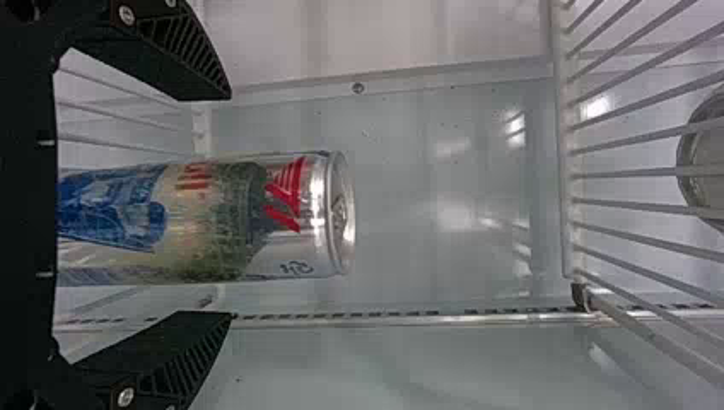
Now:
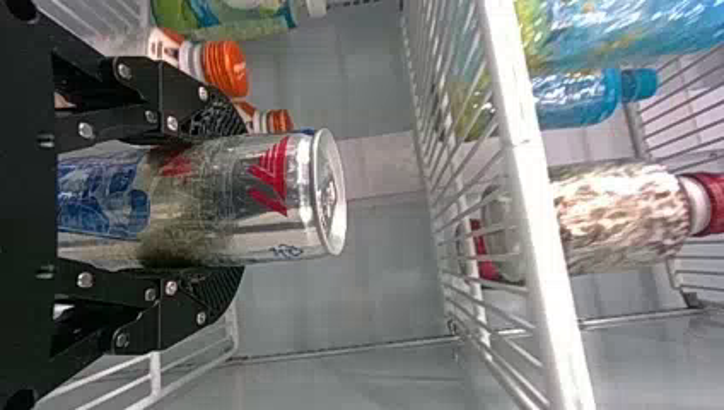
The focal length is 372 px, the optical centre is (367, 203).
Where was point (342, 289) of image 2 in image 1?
[390, 220]
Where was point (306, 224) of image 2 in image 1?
moved
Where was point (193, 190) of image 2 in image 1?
moved
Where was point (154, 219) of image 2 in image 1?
moved
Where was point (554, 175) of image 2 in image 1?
out of view
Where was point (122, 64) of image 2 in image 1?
moved
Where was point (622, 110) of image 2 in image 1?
out of view
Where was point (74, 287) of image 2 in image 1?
on the gripper
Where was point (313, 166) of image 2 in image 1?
moved
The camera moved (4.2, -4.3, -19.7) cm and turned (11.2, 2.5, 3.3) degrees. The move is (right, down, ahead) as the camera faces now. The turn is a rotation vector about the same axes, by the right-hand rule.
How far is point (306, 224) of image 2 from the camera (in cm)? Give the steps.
Same point in image 1: it moved, so can't triangulate
Depth by eye ≈ 14.1 cm
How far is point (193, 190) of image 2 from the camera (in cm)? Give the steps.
Same point in image 1: it moved, so can't triangulate
Depth by eye ≈ 14.3 cm
